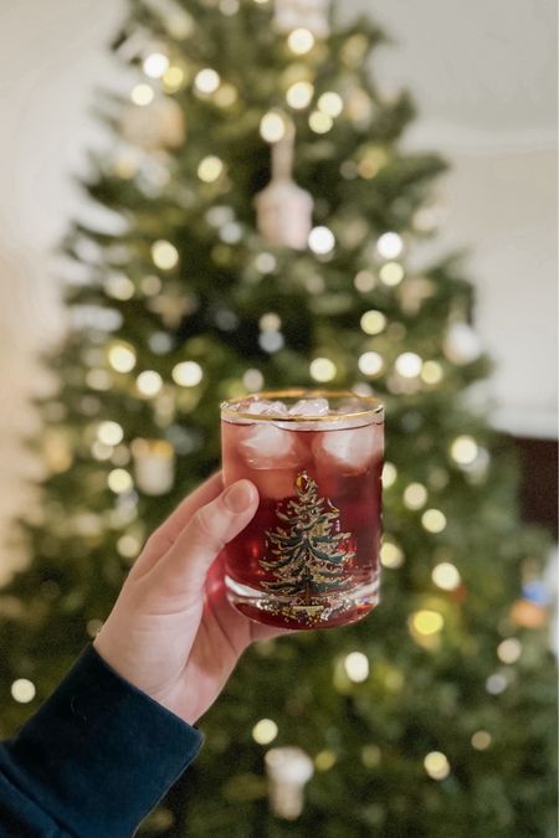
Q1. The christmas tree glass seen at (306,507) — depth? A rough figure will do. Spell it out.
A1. five hundred sixty-two millimetres

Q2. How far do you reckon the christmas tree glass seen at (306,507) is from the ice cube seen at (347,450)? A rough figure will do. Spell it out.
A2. thirty-four millimetres

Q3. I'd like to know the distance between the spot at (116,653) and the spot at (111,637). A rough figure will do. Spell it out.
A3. nine millimetres

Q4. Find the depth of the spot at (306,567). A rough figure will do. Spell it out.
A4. five hundred sixty-nine millimetres

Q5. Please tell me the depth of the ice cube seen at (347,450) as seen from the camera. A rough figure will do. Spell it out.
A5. five hundred sixty-five millimetres

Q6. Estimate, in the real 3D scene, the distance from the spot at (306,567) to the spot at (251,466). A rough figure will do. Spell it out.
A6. fifty-six millimetres

